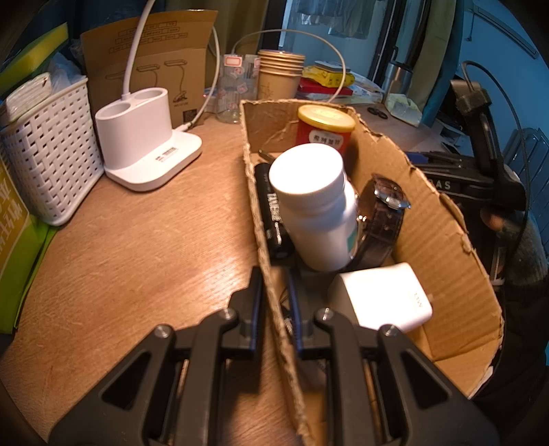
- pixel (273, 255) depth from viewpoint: 14.2 centimetres.
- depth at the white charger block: 10.3 centimetres.
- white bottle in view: Yes.
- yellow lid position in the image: (326, 118)
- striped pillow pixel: No striped pillow visible.
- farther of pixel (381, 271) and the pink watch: Pink watch not found.
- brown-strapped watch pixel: (384, 213)
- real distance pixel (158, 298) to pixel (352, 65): 241.2 centimetres.
